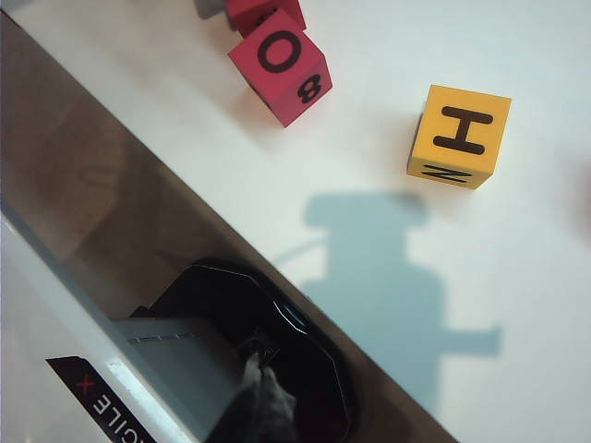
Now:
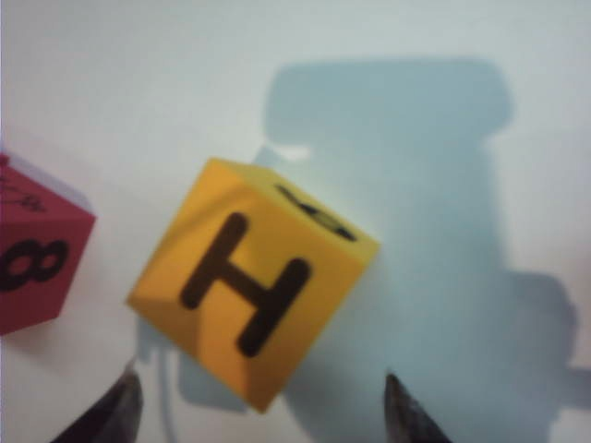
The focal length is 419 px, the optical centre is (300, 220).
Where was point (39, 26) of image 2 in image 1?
out of view
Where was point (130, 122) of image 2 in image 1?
[392, 25]
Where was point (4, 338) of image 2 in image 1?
[267, 106]
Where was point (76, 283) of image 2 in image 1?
[325, 92]
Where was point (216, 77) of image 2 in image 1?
[446, 22]
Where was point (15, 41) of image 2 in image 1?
out of view
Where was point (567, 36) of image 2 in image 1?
out of view
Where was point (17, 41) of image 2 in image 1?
out of view
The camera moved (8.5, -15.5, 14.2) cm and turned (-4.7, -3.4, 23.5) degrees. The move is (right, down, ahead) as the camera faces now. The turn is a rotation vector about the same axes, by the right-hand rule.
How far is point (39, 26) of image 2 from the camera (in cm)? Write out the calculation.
Match in image 1: out of view, so can't triangulate
Estimated depth ≈ 17.2 cm
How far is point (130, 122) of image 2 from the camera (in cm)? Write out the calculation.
Match in image 1: (392, 25)
Lens distortion: small
With the camera's turn undone = (392, 25) rotated by (4.7, 3.4, -23.5) degrees = (325, -47)
Parallax in x = 325 - 130 = 195 px
Pixels from centre = 325 - 300 = 25 px
Depth = (focal length · move right - pixels from centre · move ahead) / parallax = (419 · 8.5 - 25 · 14.2) / 195 = (3561.5 - 355) / 195 = 3206.5 / 195 = 16.4 cm
